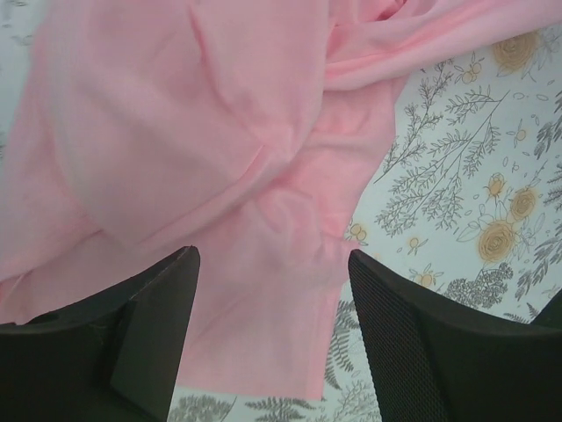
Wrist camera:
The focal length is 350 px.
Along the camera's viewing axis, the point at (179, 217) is 23.2 cm out.
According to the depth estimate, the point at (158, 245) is 23.8 cm from the camera.
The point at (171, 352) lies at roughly 11.5 cm from the camera.
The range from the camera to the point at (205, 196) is 23.0 cm.
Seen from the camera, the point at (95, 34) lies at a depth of 19.4 cm.
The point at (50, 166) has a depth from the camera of 22.3 cm.
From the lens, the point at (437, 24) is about 22.4 cm away.
